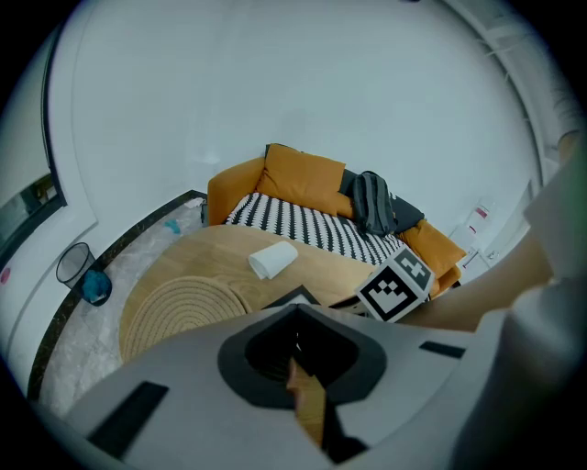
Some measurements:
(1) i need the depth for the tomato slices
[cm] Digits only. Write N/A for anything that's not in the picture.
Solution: N/A
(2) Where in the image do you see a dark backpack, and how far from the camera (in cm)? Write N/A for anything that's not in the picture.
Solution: column 371, row 203, 85.5 centimetres
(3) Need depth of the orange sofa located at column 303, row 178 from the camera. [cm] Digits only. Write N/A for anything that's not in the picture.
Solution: 80.6
